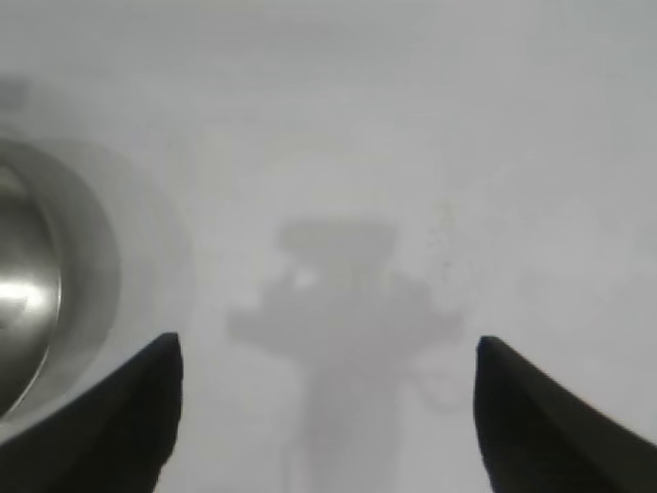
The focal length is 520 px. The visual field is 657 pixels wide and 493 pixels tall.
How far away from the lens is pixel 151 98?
0.425 meters

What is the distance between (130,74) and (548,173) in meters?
0.341

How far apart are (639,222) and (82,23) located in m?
0.469

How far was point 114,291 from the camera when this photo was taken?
412 millimetres

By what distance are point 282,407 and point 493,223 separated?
8.49 inches

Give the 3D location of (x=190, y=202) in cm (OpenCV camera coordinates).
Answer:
(-11.2, -2.6, 41.7)

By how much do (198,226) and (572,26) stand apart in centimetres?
33.7

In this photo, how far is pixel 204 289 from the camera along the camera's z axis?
411mm

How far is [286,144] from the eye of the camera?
42.0 cm

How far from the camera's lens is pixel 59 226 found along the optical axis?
41.1 cm

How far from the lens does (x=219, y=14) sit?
430 mm

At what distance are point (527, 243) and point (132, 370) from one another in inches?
14.32

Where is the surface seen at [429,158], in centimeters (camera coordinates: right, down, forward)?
(7.7, -6.1, 41.7)

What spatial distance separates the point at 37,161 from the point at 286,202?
0.657 ft

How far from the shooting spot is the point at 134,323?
410 mm

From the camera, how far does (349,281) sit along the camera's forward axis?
41.0cm

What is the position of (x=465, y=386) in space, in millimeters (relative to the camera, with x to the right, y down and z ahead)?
(102, 115, 402)

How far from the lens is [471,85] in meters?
0.421
